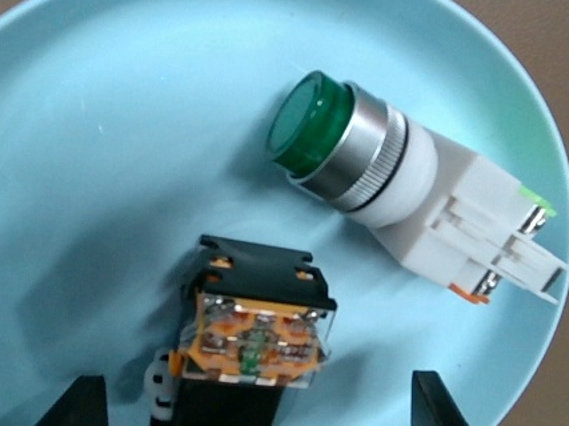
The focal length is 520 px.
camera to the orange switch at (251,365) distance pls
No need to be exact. 5 inches
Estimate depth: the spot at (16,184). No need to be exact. 5 inches
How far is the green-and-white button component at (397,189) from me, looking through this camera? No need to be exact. 5 inches
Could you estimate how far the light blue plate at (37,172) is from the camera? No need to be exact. 5 inches
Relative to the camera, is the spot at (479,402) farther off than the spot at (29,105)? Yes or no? Yes
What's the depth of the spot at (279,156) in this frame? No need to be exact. 5 inches
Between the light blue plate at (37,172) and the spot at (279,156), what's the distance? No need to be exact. 2 inches
